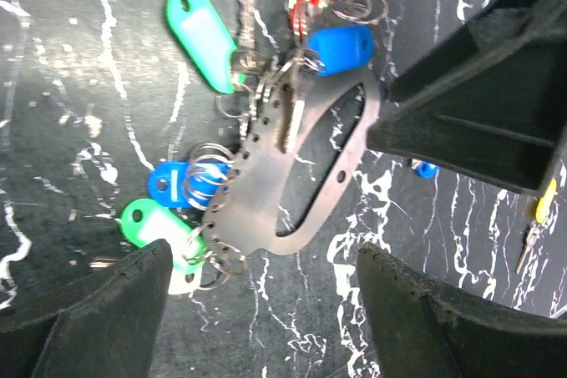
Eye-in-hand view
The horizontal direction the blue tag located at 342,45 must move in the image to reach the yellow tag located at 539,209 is right.
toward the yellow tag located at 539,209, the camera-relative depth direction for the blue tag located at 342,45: farther
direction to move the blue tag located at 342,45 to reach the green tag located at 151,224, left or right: left
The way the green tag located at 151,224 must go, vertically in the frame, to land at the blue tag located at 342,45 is up.
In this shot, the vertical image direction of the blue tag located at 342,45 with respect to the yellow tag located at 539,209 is up.
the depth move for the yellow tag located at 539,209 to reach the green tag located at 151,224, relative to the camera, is closer
